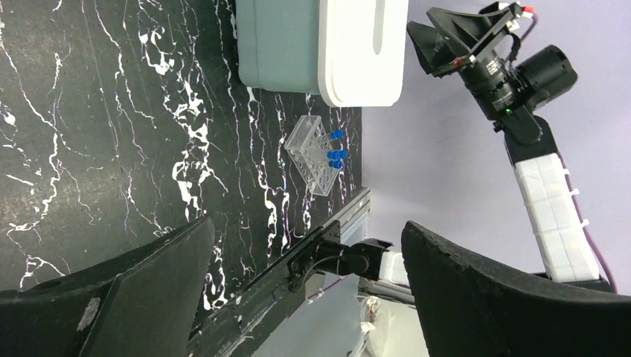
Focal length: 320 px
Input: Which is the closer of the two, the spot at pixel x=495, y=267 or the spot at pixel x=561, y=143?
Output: The spot at pixel x=495, y=267
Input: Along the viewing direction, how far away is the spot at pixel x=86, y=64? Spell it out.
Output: Twenty-six centimetres
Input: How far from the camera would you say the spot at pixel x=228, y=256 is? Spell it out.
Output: Forty-four centimetres
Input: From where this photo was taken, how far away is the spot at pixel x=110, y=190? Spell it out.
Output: Twenty-nine centimetres
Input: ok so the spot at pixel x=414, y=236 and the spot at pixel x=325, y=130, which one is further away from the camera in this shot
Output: The spot at pixel x=325, y=130
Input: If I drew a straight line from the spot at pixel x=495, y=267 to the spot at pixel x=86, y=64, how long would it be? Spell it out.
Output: Thirty-two centimetres
